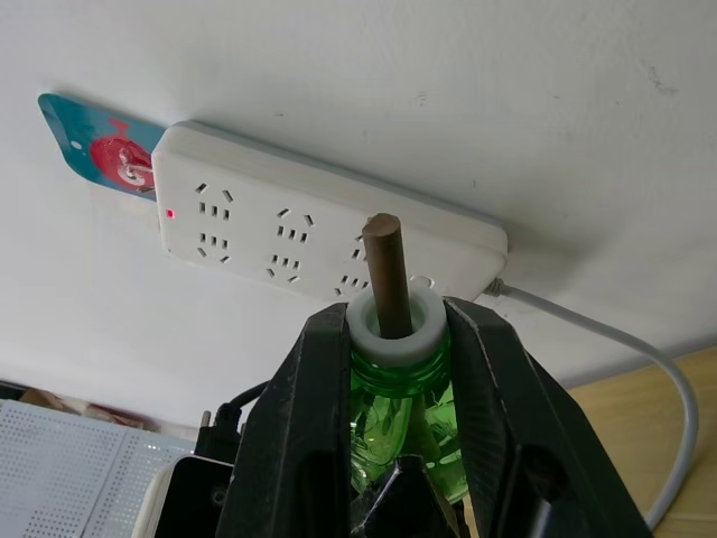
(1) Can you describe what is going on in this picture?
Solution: A black gripper holds a small green translucent container with a white collar and a brown stick poking out of its top. Behind it, a white power strip with a glowing red light rests against a pale surface, with a grey cord running off to the right. A teal and red card sits at the strip's left end, and a perforated white panel and a dark device are visible at the lower left.
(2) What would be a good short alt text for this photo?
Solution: A black gripper holds a green container with a brown stick in front of a white power strip.
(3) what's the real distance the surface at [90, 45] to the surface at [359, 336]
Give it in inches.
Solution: 7.7 inches.
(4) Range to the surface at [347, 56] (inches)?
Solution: 6.8 inches.
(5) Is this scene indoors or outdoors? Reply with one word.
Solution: Indoors
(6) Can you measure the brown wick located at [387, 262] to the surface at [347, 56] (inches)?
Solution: 4.9 inches.
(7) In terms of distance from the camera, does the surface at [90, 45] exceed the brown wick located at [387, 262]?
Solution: Yes.
